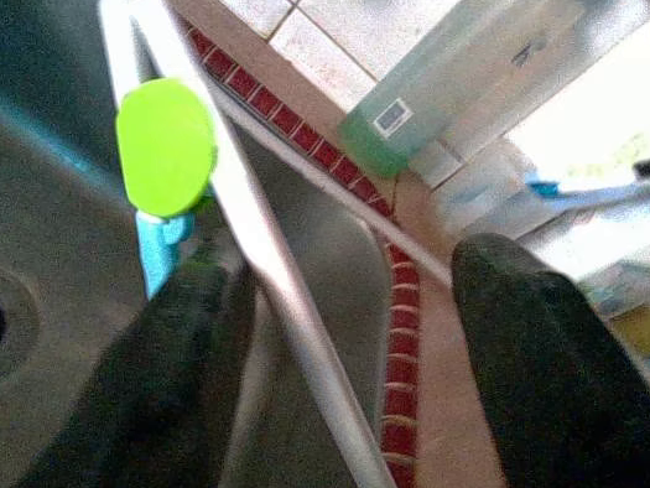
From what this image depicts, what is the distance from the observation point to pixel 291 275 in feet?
0.310

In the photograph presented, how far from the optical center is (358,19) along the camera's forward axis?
0.357 meters

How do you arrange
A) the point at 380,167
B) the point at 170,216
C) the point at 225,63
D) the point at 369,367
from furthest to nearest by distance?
1. the point at 380,167
2. the point at 225,63
3. the point at 369,367
4. the point at 170,216

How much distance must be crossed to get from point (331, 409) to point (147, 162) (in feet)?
0.192

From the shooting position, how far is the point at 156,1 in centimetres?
9.5

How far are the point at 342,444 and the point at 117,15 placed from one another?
0.315 feet

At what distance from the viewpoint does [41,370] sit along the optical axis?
0.298m

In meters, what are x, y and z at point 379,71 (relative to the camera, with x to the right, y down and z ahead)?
(0.041, -0.133, 0.379)

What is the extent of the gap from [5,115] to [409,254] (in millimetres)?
294

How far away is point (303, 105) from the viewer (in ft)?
1.187

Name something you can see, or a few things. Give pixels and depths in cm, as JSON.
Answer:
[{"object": "white-and-green chopstick trainer", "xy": [177, 162], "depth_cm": 9.1}]

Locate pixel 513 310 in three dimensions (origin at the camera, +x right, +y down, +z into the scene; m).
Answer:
(0.029, 0.010, 0.078)

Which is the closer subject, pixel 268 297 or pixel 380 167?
pixel 268 297

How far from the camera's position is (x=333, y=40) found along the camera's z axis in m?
0.368

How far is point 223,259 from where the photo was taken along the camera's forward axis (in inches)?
3.67

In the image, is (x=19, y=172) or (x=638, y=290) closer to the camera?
(x=19, y=172)

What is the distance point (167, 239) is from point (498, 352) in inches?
2.47

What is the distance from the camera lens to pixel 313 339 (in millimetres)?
96
